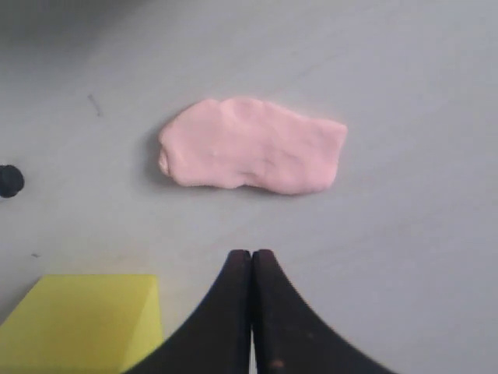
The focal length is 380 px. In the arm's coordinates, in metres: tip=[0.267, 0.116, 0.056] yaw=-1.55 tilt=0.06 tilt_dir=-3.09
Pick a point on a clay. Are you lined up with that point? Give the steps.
Clay: pixel (254, 154)
Spot straight below the gripper: (249, 189)
Offset right in the picture: about 0.001 m
Offset up in the picture: about 0.018 m
Picture right, in the arm's axes = (cos(yaw), sin(yaw)) = (cos(-1.55), sin(-1.55)) = (0.021, -1.000)
Picture up, in the arm's axes = (-sin(yaw), cos(yaw)) = (1.000, 0.021)
Move = offset right * picture right + offset up * picture up = 0.001 * (0.021, -1.000) + 0.018 * (1.000, 0.021) = (0.018, -0.001) m
Goal = tip + move = (0.267, 0.116) + (0.018, -0.001) = (0.285, 0.115) m
Length of the move = sqrt(0.018^2 + (-0.001)^2) = 0.018 m
Lined up (within 0.02 m)? 0.018 < 0.02, so yes
